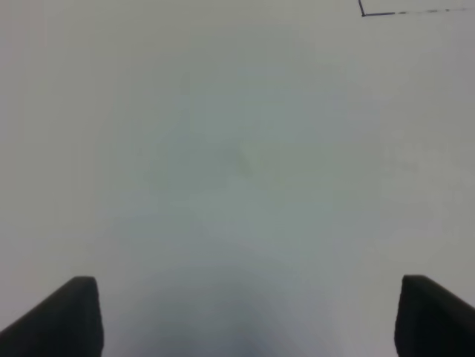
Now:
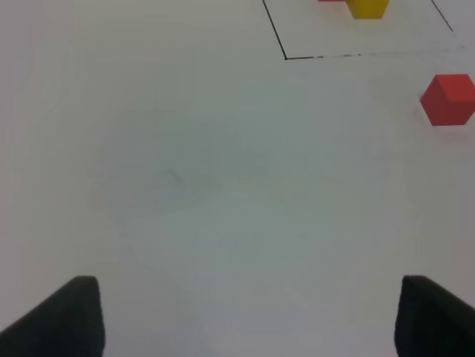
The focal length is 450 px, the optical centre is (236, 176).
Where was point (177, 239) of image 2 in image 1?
[244, 229]
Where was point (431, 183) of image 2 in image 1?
out of view
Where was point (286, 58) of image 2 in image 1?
[364, 14]
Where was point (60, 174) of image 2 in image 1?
[127, 155]
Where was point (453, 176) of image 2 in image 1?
out of view
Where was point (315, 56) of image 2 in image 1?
[396, 12]
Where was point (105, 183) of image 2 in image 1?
[171, 166]
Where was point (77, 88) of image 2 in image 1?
[140, 57]
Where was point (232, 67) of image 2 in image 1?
[303, 28]
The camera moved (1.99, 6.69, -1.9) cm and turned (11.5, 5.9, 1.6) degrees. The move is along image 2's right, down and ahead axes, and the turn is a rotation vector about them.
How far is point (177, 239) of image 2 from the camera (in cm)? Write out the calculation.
Same point in image 1: (244, 229)
Lens distortion: small
With the camera's turn undone = (244, 229) rotated by (-11.5, -5.9, -1.6) degrees = (200, 325)
Disparity in y = 325 − 239 = 86 px
Pixels from centre = 325 − 176 = 149 px
Depth = (focal length × move down − pixels from centre × move ahead) ÷ disparity = (450 × 6.69 − 149 × (-1.9)) ÷ 86 = (3010.5 − (-283.1)) ÷ 86 = 3293.6 ÷ 86 = 38.3 cm
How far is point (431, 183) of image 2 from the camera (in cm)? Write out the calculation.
Same point in image 1: out of view, so can't triangulate
Estimated depth ≈ 44.4 cm
